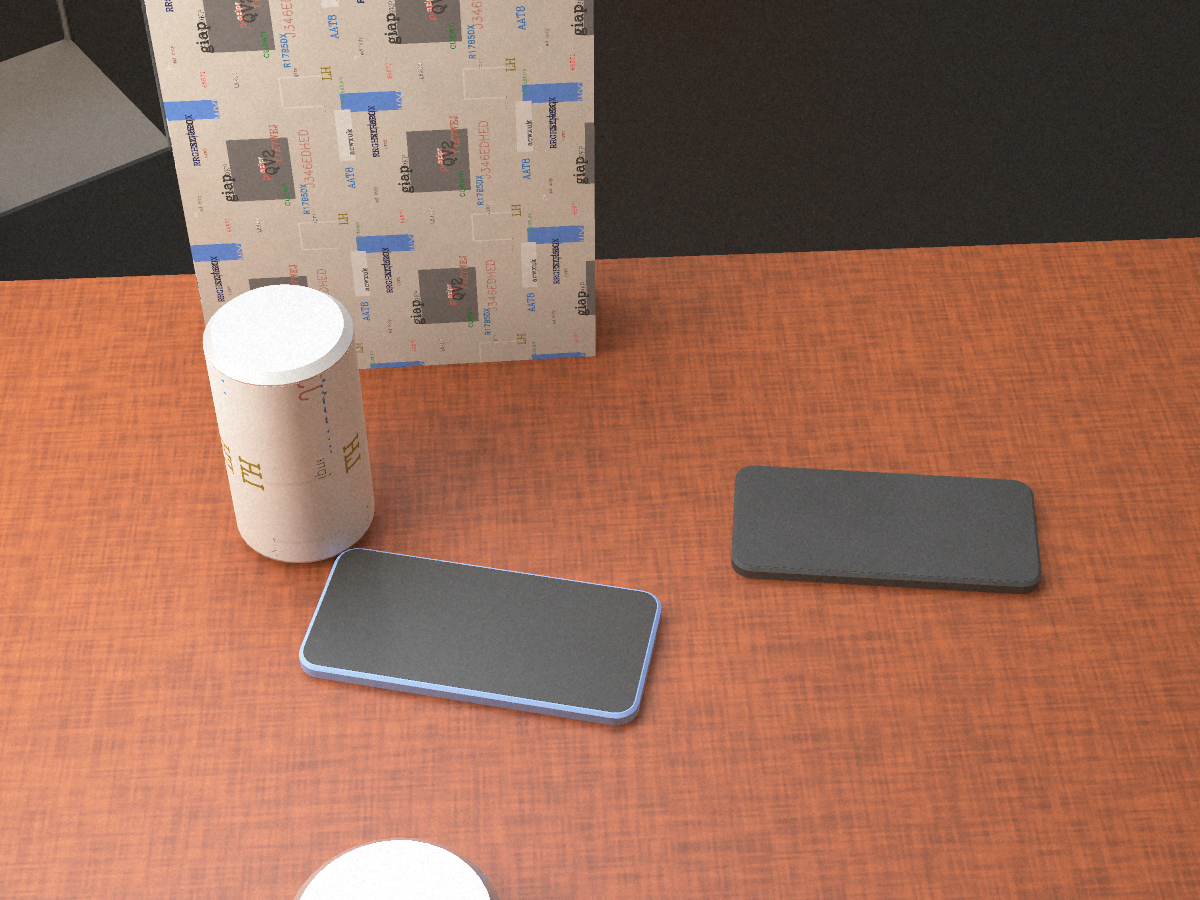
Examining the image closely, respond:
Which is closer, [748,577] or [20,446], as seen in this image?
[748,577]

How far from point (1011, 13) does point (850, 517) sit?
1.753 metres

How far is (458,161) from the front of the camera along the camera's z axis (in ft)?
3.113

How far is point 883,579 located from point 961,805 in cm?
12.4

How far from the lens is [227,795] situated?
849mm

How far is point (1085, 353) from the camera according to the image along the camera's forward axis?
3.429ft

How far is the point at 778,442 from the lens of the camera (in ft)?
3.277

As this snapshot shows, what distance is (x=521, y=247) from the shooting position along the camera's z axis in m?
0.989

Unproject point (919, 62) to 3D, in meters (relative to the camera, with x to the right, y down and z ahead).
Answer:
(0.395, -0.479, 2.474)

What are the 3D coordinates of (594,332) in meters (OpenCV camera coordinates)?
(-0.003, -0.061, 1.032)

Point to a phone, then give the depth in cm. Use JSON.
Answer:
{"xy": [483, 636], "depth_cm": 90.0}

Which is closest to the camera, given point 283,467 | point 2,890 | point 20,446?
point 2,890

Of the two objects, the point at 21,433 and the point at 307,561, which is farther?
the point at 21,433

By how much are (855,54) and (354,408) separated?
171.3cm

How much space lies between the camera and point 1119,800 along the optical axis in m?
0.846

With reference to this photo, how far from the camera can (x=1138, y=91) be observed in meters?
2.429

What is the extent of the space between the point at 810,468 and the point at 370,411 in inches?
8.85

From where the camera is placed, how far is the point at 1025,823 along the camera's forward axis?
0.838 m
